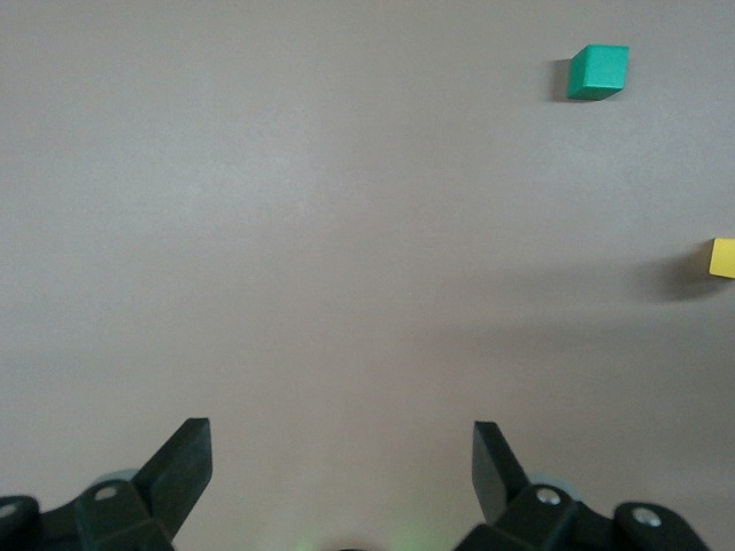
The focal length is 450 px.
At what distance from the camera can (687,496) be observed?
65.2 centimetres

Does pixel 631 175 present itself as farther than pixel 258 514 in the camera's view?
No

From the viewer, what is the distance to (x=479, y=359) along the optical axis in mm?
633

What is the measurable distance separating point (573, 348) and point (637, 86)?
35.8 cm

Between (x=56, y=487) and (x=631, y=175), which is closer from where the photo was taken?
(x=631, y=175)

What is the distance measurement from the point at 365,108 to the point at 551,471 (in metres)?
0.583

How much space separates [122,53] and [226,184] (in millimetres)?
219

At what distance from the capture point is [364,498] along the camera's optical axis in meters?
0.669

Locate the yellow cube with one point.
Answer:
(721, 256)

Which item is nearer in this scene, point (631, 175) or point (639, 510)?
point (639, 510)

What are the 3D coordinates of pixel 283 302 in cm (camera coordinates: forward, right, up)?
(63.0, -12.4, -3.1)

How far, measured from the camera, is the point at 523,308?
620 mm

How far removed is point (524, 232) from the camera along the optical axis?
606mm

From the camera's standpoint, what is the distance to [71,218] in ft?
2.042

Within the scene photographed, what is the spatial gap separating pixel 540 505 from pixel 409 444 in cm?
58.5

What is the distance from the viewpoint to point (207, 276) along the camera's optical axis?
62.8 cm

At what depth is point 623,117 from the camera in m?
0.580

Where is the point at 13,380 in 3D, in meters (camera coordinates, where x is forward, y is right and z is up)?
(0.659, -0.534, -0.150)
